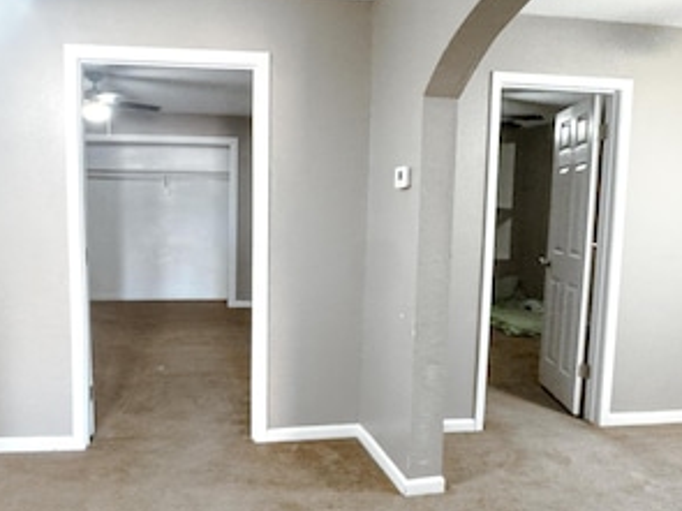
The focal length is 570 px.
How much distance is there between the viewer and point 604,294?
3643mm

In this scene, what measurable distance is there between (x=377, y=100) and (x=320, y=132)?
34 centimetres

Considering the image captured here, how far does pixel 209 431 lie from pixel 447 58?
2303 mm

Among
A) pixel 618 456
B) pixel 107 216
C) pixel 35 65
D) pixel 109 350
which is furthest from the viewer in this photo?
pixel 107 216

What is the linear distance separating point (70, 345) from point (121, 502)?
34.3 inches

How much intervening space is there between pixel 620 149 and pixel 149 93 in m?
3.82

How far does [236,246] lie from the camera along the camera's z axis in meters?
6.67

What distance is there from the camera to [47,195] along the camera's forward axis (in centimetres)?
272

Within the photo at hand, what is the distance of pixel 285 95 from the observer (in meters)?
2.98

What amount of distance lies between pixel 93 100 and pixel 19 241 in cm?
273

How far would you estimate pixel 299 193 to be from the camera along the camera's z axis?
3.06m

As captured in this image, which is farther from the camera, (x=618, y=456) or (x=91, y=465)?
(x=618, y=456)

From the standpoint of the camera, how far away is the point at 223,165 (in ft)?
22.2

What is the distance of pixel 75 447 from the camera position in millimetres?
2833

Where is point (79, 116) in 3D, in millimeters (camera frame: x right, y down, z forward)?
(-1356, -708, 2755)

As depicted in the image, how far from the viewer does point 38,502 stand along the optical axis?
232 cm

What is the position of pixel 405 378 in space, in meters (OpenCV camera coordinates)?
(0.27, 0.57, 2.69)

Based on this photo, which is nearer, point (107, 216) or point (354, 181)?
point (354, 181)

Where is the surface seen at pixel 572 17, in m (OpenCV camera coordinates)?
(1.23, -1.32, 3.40)

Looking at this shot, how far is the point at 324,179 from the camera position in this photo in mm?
3098

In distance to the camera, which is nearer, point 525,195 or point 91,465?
point 91,465

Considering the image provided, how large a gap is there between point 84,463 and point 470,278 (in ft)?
7.64

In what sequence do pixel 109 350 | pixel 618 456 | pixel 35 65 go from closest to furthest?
pixel 35 65, pixel 618 456, pixel 109 350
